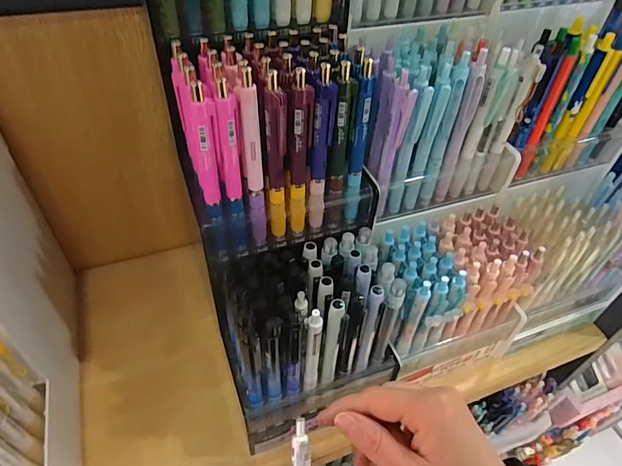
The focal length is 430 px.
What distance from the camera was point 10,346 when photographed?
306 mm

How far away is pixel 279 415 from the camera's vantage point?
380 mm

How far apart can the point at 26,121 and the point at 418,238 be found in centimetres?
36.7

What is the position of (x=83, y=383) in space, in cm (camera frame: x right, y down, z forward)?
(-22.5, 14.9, 42.9)

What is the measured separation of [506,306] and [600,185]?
16.7 cm

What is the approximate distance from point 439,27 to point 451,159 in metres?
0.104

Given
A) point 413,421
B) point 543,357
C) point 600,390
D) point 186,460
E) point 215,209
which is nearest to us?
point 413,421

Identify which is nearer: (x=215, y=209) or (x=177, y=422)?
(x=215, y=209)

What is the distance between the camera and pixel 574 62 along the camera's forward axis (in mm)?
346

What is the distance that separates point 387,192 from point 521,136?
0.136m

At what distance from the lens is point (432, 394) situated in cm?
25.8

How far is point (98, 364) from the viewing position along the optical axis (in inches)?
17.48

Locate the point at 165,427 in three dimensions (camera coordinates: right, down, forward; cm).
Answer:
(-13.6, 18.2, 40.5)

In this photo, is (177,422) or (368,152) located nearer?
(368,152)

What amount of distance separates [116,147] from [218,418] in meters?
0.288

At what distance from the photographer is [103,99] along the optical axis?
0.401 m

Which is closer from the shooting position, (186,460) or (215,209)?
(215,209)

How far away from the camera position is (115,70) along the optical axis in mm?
386

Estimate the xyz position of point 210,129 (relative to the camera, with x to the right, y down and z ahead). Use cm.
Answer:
(-6.1, -6.3, 26.2)

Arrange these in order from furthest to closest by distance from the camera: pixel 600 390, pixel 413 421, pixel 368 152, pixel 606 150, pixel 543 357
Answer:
pixel 600 390 > pixel 543 357 > pixel 606 150 > pixel 368 152 > pixel 413 421

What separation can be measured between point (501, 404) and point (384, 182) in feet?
1.134

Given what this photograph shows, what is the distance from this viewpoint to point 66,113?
398mm

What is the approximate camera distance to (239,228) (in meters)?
0.328
